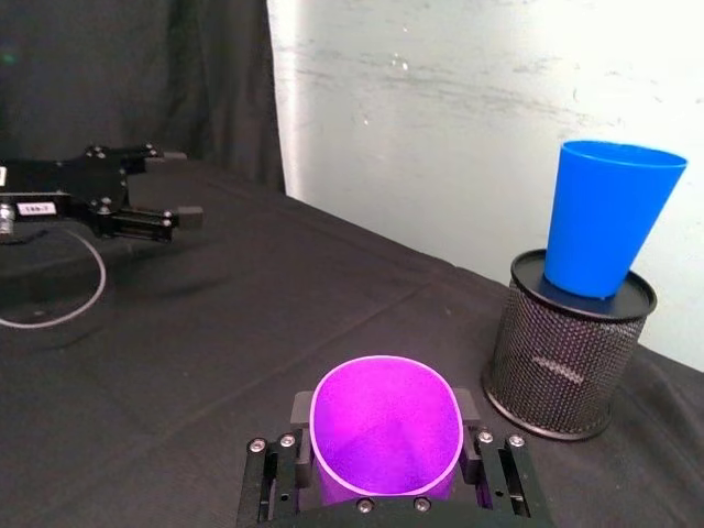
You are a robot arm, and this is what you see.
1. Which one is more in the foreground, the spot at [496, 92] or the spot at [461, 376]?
Looks like the spot at [461, 376].
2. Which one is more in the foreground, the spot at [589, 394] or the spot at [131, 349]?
Looks like the spot at [589, 394].
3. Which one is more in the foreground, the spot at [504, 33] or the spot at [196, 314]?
Looks like the spot at [196, 314].
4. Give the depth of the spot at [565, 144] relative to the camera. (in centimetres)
Approximately 25.0 cm.
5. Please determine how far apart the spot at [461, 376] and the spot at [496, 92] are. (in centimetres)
Straight line: 53.0 cm.
